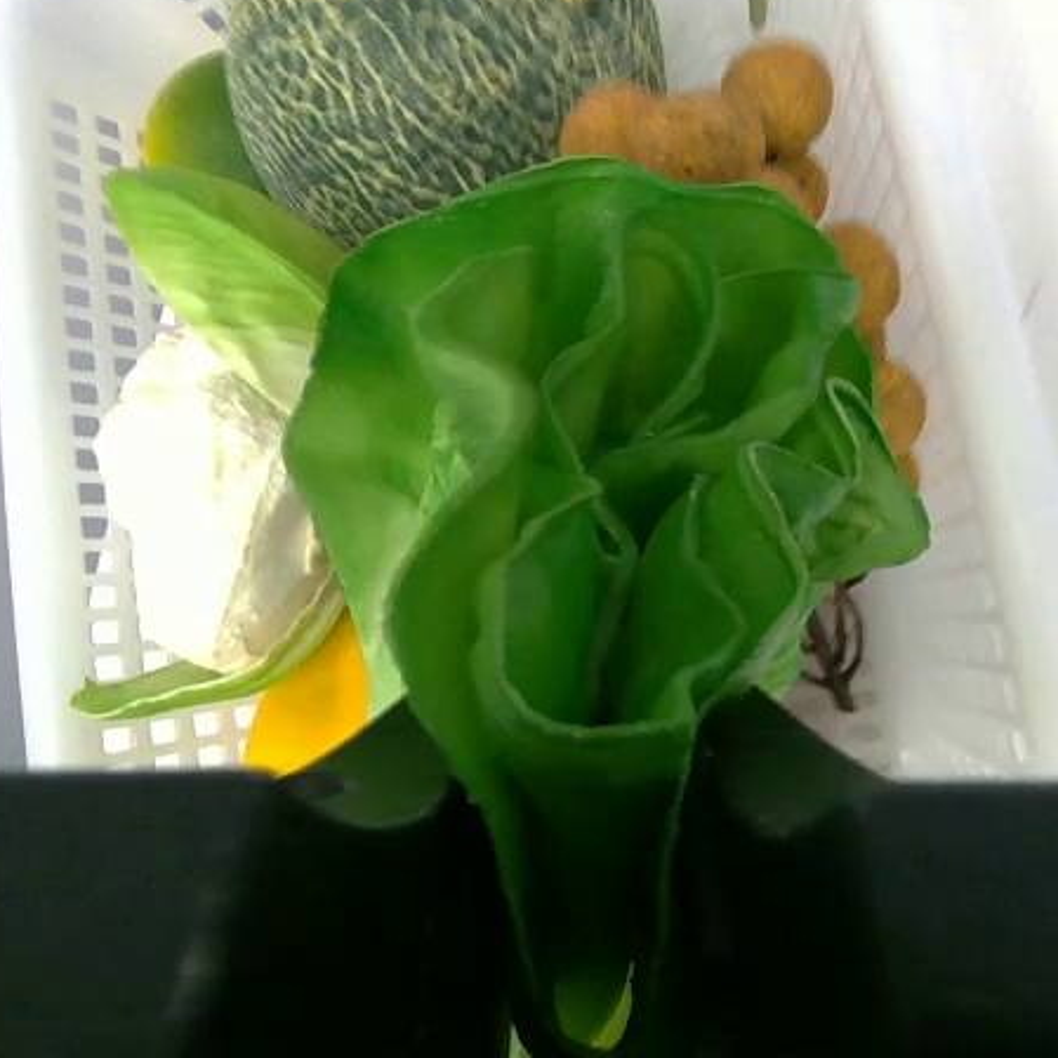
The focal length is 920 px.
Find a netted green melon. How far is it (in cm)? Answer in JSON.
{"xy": [446, 57], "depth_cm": 20.6}
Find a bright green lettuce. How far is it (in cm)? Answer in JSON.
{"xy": [609, 470], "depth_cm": 10.5}
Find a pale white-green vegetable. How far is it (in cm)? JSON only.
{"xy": [210, 496], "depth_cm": 21.4}
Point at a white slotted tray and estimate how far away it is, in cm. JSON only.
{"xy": [45, 281], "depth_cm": 27.3}
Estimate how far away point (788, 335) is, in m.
0.120
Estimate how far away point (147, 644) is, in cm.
27.3
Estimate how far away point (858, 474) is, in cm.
11.9
